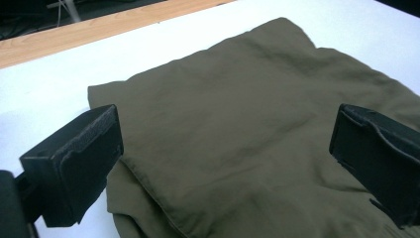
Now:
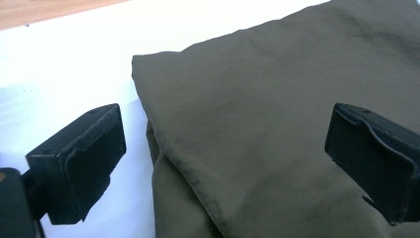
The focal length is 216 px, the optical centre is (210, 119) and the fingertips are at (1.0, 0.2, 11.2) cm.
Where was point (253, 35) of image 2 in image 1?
[183, 63]
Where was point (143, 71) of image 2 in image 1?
[96, 97]
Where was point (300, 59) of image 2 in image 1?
[221, 78]
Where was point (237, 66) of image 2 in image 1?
[170, 87]
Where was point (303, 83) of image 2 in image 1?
[223, 95]
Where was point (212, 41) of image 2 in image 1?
[152, 70]
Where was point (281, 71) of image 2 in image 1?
[206, 88]
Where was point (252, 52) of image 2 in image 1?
[183, 75]
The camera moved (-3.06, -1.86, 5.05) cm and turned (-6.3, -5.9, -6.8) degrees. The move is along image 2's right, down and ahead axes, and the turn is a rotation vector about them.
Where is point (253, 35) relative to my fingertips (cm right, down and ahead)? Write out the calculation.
Match in image 1: (183, 63)
Lens distortion: small
With the camera's turn undone = (183, 63) rotated by (6.3, 5.9, 6.8) degrees = (213, 36)
Shift in x = 213 - 253 = -40 px
Pixels from centre = 213 - 210 = 3 px
Depth = (focal length · move right - pixels from centre · move ahead) / shift = (216 · (-3.06) - 3 · 5.05) / (-40) = (-660.96 - 15.15) / (-40) = -676.11 / (-40) = 16.9 cm
Right of the camera = (x - centre x) · depth / focal length = (253 - 210) · 16.9 / 216 = 3.4 cm
Down from the camera = (y - centre y) · depth / focal length = (35 - 119) · 16.9 / 216 = -6.6 cm
From the fingertips = (right, down, depth) - fingertips = (3.4, -6.6, 16.9) - (1.0, 0.2, 11.2) = (2.4, -6.8, 5.7) cm
Would the fingertips close on that exact spot? no
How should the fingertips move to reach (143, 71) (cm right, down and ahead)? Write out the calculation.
Match in image 1: (96, 97)
Lens distortion: small
With the camera's turn undone = (96, 97) rotated by (6.3, 5.9, 6.8) degrees = (126, 62)
Shift in x = 126 - 143 = -17 px
Pixels from centre = 126 - 210 = -84 px
Depth = (focal length · move right - pixels from centre · move ahead) / shift = (216 · (-3.06) - (-84) · 5.05) / (-17) = (-660.96 - (-424.2)) / (-17) = -236.76 / (-17) = 13.9 cm
Right of the camera = (x - centre x) · depth / focal length = (143 - 210) · 13.9 / 216 = -4.3 cm
Down from the camera = (y - centre y) · depth / focal length = (71 - 119) · 13.9 / 216 = -3.1 cm
From the fingertips = (right, down, depth) - fingertips = (-4.3, -3.1, 13.9) - (1.0, 0.2, 11.2) = (-5.3, -3.3, 2.7) cm
Would the fingertips close on that exact spot? no
